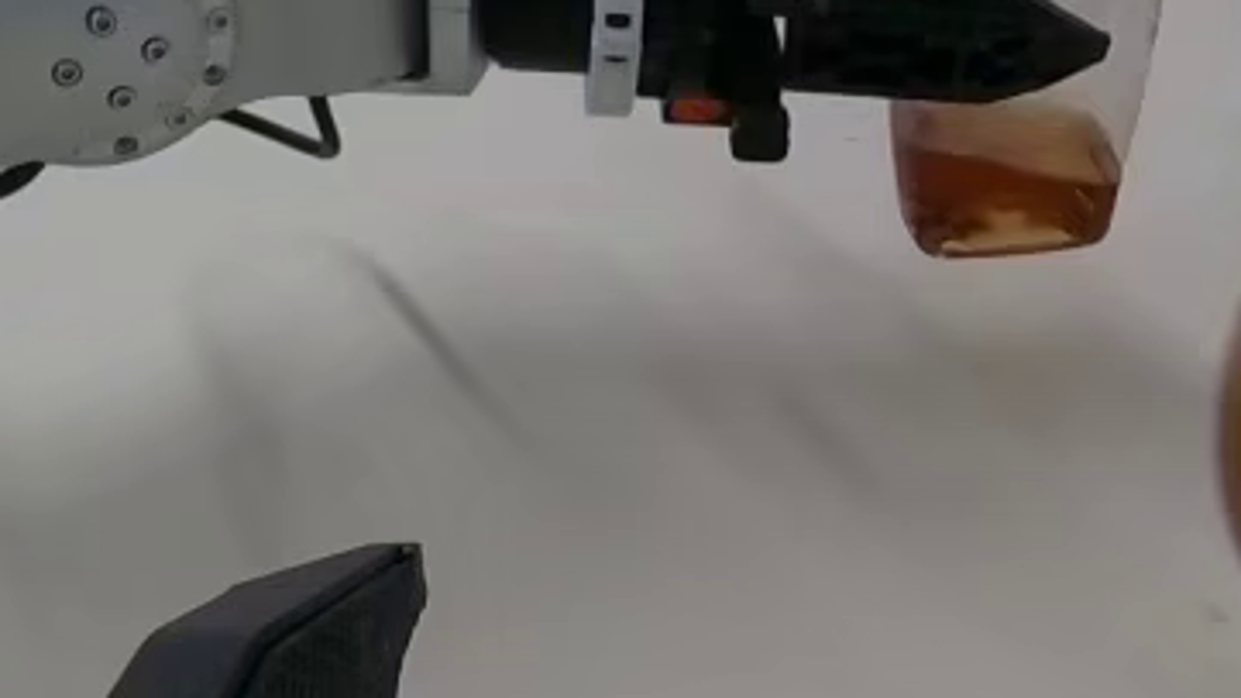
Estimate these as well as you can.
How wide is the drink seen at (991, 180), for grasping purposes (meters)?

0.055 meters

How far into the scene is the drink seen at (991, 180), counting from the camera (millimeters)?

338 millimeters

